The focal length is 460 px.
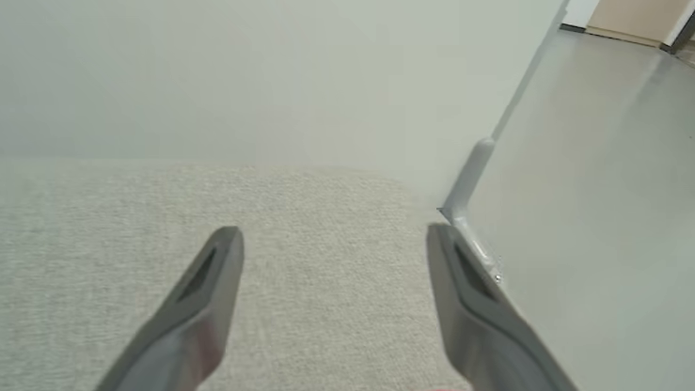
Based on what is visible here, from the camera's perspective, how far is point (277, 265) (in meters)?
0.27

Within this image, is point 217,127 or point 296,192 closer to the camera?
point 296,192

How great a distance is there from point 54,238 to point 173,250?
0.204 ft

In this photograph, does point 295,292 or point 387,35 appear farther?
point 387,35

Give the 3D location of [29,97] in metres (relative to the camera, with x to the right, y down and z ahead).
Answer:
(-0.370, -0.115, 0.513)

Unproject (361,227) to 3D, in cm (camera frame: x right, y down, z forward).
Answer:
(1.0, 2.3, 32.3)

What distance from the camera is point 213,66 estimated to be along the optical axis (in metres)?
0.57

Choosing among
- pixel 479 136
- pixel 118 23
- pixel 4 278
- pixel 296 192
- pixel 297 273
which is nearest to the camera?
pixel 4 278

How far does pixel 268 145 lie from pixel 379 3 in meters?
0.25

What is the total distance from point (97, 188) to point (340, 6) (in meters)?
0.42

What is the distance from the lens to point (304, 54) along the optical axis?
2.005 feet

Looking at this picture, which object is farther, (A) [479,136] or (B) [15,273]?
(A) [479,136]

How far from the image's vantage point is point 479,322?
0.270ft

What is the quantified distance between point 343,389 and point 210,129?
0.49 metres

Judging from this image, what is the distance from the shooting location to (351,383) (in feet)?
0.73

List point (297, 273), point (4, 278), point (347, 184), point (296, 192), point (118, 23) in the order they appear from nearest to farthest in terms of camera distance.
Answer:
point (4, 278), point (297, 273), point (296, 192), point (347, 184), point (118, 23)

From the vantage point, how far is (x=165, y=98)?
0.58 metres

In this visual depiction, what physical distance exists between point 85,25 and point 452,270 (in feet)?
1.78

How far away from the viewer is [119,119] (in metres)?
0.57

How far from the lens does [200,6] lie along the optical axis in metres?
0.53

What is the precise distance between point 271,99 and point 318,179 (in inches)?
12.32

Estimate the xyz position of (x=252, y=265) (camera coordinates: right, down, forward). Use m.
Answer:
(-0.054, 0.041, 0.263)

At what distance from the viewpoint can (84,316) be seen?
0.673ft
